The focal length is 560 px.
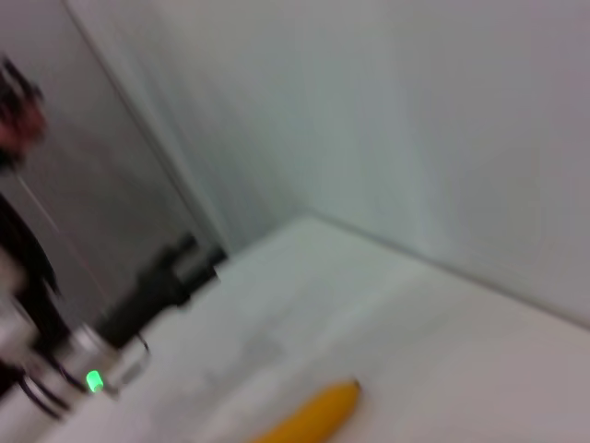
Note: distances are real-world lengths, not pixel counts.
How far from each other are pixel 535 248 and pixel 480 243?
0.064 metres

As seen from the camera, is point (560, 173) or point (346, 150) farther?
point (346, 150)

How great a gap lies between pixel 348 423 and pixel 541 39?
34.2cm

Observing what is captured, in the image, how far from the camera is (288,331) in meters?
0.651

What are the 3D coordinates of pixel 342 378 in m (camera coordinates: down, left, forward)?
(0.152, -0.040, 0.547)

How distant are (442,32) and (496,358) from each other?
0.279 meters

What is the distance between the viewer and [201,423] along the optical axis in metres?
0.576

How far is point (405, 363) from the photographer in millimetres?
530

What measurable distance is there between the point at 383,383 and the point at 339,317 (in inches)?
4.98

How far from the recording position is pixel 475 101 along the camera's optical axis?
0.450m

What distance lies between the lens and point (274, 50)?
2.188 feet

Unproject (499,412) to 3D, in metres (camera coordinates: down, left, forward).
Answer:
(0.148, -0.155, 0.441)

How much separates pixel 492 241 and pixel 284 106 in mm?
326

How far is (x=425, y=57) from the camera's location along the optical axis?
0.467 m

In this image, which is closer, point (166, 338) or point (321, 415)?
point (321, 415)

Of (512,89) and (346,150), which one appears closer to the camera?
(512,89)

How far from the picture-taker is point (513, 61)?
40.2 centimetres

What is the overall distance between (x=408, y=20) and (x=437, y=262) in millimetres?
281

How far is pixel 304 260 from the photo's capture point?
0.779 m

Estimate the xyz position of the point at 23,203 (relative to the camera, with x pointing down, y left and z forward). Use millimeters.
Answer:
(-44, 635, 1287)

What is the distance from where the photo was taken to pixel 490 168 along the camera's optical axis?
0.478 m
